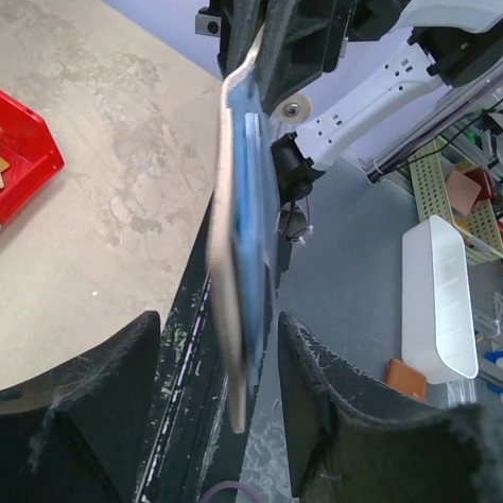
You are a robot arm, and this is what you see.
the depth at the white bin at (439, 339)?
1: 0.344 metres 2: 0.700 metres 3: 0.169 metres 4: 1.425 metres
2: 0.700 metres

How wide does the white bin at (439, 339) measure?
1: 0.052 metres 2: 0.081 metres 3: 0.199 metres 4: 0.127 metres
4: 0.127 metres

